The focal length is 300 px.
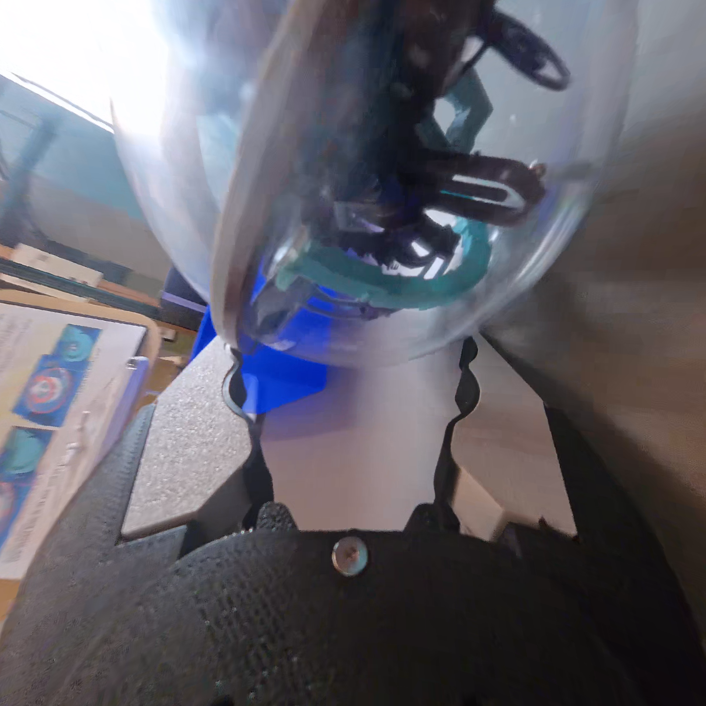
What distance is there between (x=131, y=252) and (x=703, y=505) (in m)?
6.246

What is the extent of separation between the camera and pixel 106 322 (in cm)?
39.6

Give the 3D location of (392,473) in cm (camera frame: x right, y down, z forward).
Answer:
(2.3, 6.8, 16.8)

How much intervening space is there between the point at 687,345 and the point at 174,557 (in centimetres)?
13.8

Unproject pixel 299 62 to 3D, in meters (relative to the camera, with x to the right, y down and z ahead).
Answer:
(-0.008, -0.045, 0.046)

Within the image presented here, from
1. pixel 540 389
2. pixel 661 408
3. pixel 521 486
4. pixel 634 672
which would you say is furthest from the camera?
pixel 540 389

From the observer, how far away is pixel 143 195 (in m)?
0.070

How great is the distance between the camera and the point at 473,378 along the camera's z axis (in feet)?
0.320

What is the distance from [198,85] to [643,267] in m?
0.135

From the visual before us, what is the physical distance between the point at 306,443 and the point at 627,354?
0.232 metres

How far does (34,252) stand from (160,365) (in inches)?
58.38

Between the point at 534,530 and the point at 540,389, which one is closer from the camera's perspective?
the point at 534,530

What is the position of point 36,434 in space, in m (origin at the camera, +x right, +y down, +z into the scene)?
(-0.358, 0.092, 0.337)

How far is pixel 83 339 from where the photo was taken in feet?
1.256

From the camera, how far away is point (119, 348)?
1.269 ft

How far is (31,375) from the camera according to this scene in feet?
1.170

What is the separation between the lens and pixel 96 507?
0.199 ft

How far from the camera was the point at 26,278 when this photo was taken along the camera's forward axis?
103.4 cm

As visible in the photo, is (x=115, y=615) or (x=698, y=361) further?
(x=698, y=361)

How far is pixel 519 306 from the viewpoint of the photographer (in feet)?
0.438

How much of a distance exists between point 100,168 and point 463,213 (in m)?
5.777

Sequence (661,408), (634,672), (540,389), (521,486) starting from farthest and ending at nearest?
(540,389), (661,408), (521,486), (634,672)

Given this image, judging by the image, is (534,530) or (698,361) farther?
(698,361)
